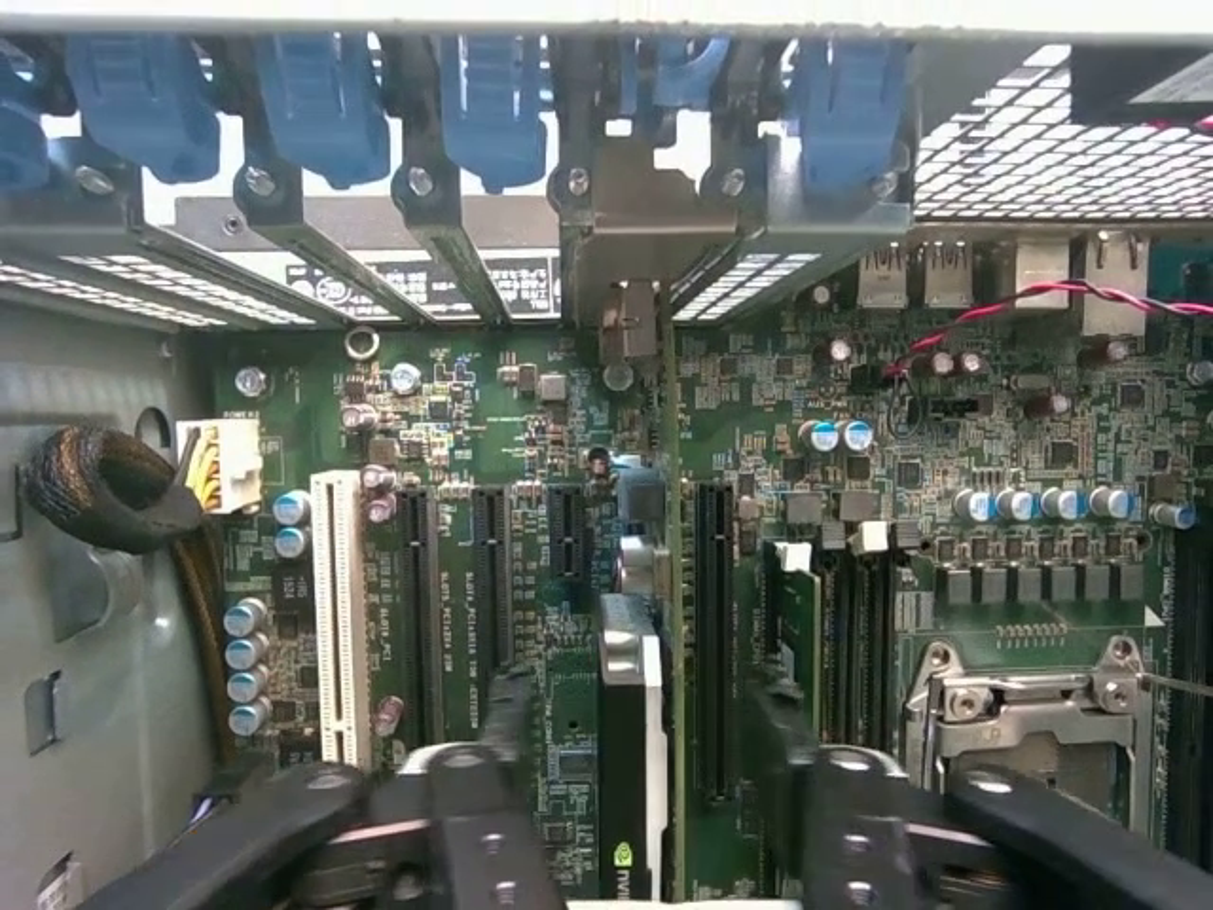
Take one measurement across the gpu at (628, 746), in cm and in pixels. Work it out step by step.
True size ≈ 1.3 cm
Endpoints: (599, 746), (666, 746)
Size in pixels = 666 - 599 = 67 px
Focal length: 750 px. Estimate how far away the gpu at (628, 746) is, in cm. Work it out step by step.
Depth = focal length · true size / size in pixels = 750 · 1.3 / 67 = 14.6 cm
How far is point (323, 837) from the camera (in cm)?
8.6
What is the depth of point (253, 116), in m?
0.09
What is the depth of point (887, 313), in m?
0.21
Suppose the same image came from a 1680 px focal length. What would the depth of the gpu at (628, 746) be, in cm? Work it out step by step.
Depth = focal length · true size / size in pixels = 1680 · 1.3 / 67 = 32.6 cm
